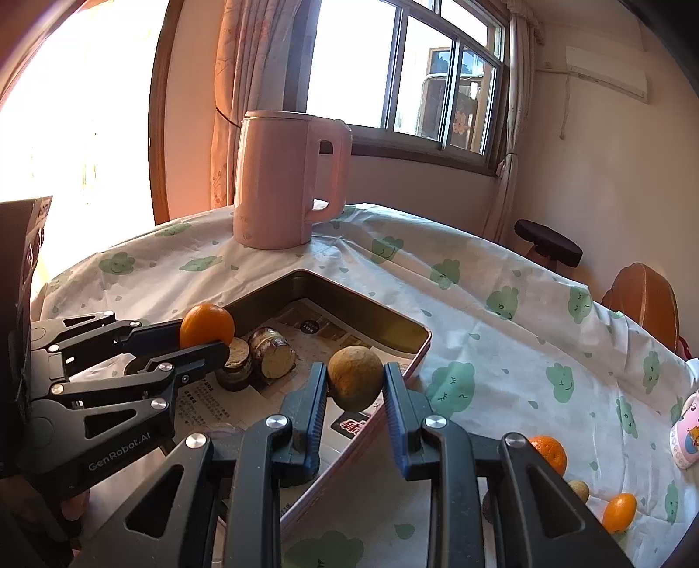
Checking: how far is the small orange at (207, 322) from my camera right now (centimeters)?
Maybe 14.4 cm.
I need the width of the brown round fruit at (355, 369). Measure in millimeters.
About 23 mm.
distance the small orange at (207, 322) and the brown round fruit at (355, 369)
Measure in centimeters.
I'd say 9.7 cm.
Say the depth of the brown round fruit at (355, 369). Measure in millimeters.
The depth is 106 mm.
